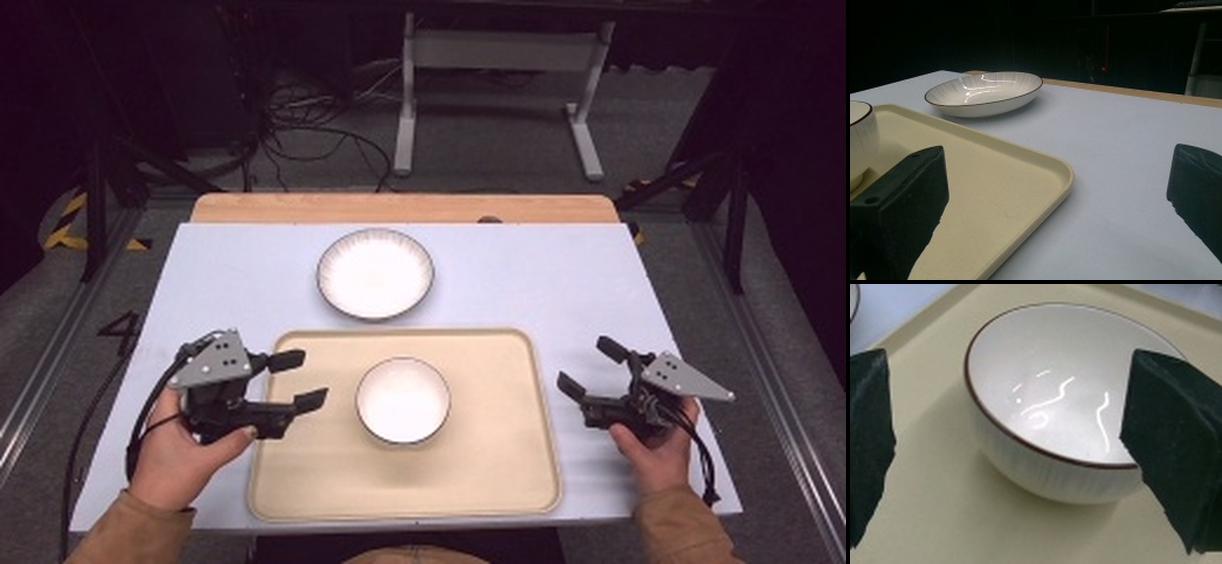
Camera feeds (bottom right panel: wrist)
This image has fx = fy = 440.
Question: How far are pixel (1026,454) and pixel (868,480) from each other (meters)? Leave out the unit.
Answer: 0.100

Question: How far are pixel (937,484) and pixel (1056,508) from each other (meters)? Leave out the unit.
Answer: 0.065

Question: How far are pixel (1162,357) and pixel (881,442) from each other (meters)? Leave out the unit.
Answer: 0.069

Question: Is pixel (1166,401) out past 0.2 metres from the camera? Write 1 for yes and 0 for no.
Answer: 0

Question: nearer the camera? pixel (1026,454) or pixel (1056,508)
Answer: pixel (1026,454)

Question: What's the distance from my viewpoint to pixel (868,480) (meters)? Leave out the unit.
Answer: 0.085

